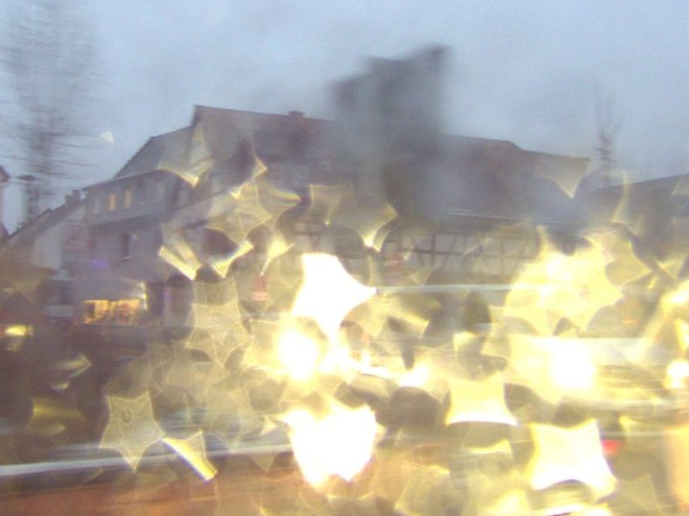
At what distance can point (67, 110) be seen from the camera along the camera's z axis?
10801 millimetres

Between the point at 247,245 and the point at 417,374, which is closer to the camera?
the point at 417,374

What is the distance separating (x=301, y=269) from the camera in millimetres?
36487

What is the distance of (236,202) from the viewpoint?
35001mm

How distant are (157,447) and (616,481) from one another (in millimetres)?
4517

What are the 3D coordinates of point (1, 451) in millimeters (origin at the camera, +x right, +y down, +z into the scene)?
(-2446, 1322, 5876)

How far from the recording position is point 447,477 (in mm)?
8420

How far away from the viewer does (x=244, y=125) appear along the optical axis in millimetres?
39325

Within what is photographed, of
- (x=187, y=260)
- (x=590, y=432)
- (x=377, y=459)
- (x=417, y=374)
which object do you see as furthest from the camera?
(x=187, y=260)

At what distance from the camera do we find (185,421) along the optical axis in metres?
8.40

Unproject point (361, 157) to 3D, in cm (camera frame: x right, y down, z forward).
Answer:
(15, -102, 941)

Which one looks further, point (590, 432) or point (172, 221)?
point (172, 221)

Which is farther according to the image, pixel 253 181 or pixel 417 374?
pixel 253 181

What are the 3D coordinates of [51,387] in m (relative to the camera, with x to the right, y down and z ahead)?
(-2.45, 1.04, 6.98)

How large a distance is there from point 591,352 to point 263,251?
86.5 ft

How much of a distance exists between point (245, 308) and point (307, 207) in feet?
19.7

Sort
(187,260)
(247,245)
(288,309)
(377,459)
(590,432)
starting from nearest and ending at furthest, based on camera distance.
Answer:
(377,459) → (590,432) → (288,309) → (247,245) → (187,260)

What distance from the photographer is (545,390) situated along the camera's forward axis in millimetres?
10269

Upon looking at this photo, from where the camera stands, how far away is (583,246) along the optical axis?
20.6 metres

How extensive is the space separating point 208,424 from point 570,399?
4.22m

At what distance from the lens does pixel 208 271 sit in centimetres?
3546

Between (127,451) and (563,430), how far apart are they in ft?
18.2

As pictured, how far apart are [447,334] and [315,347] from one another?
15.7 ft
